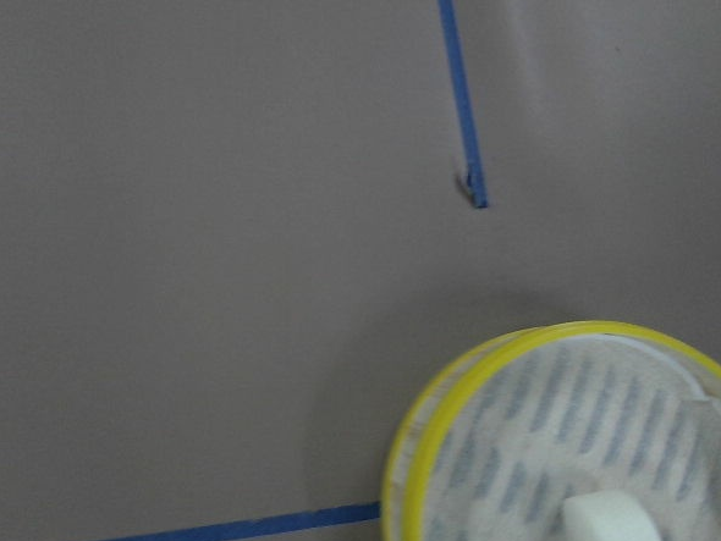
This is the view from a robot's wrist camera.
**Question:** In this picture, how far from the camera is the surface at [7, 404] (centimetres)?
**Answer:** 31.5 centimetres

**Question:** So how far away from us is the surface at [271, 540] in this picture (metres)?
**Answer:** 0.321 metres

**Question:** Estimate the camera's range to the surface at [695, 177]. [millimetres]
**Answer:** 396 millimetres

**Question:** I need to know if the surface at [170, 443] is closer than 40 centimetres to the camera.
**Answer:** Yes

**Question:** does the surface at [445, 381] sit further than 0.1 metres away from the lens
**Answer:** Yes

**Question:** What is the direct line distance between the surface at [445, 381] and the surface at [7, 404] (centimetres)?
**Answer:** 24.6 centimetres

